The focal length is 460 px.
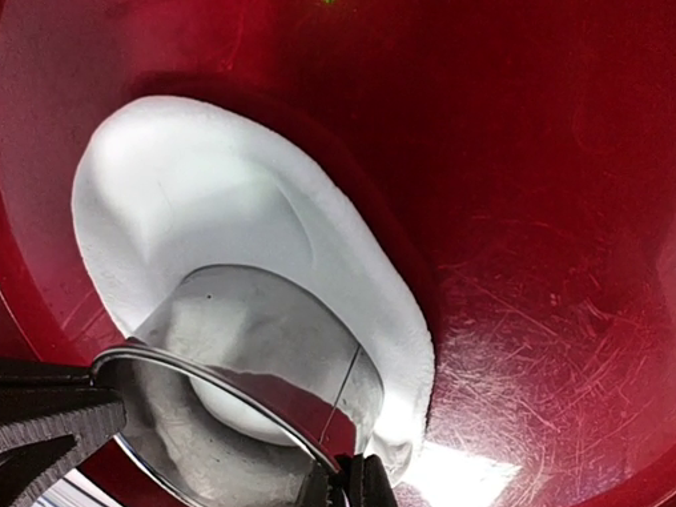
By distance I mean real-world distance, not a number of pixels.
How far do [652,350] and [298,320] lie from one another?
8.0cm

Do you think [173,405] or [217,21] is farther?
[173,405]

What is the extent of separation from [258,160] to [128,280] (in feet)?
0.194

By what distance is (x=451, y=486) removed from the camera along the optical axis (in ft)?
0.426

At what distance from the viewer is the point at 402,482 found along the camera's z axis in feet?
0.257

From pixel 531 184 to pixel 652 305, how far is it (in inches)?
1.52

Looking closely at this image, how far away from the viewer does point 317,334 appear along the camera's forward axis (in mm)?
97

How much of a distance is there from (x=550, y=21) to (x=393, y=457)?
0.364 ft

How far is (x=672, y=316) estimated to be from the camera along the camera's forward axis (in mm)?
79

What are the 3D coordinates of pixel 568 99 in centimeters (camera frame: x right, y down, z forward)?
(3.9, -2.6, 6.8)

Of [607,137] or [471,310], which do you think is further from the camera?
[471,310]

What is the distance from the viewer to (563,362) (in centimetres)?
9.4

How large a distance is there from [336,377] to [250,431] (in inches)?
1.69

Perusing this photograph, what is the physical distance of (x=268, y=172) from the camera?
0.086m

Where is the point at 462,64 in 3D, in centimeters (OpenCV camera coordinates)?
(2.1, -3.2, 7.2)

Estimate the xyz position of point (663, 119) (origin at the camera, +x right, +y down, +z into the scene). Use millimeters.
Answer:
(56, -23, 63)

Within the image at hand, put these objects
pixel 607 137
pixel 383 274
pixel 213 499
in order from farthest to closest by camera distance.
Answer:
1. pixel 213 499
2. pixel 383 274
3. pixel 607 137

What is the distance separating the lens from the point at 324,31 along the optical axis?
0.076m

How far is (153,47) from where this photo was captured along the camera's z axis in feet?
0.289

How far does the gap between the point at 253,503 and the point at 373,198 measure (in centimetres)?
8.7

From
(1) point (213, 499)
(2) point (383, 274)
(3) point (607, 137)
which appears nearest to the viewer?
(3) point (607, 137)

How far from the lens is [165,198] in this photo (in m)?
0.098
